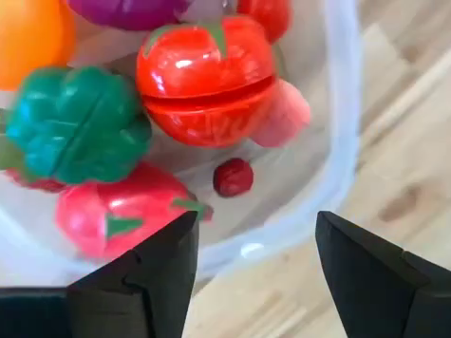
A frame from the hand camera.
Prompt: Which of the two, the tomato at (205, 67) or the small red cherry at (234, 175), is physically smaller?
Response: small red cherry

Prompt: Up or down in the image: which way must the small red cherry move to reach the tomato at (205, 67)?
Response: up

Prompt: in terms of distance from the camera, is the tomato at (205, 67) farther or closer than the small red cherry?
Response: closer

